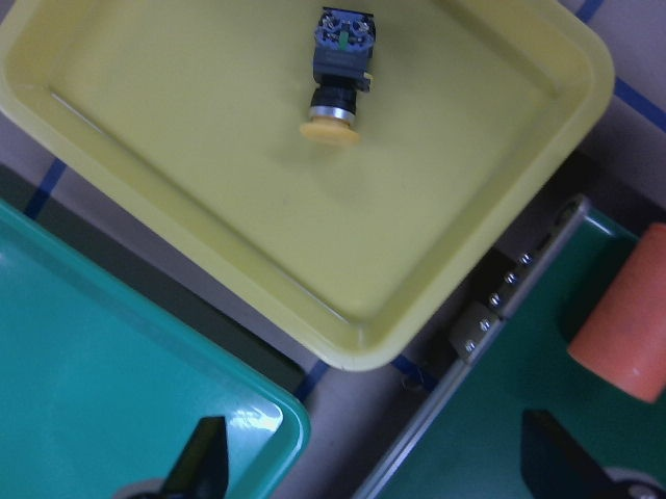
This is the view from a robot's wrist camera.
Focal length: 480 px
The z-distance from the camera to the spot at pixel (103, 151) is 319 mm.
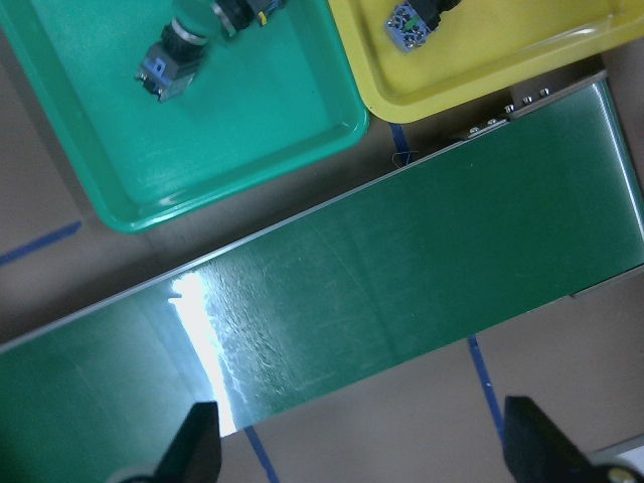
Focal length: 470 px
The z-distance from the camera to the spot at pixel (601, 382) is 473 mm.
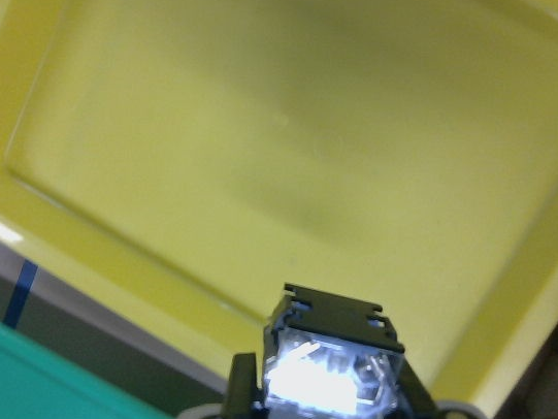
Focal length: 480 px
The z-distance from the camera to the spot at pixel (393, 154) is 246 mm.
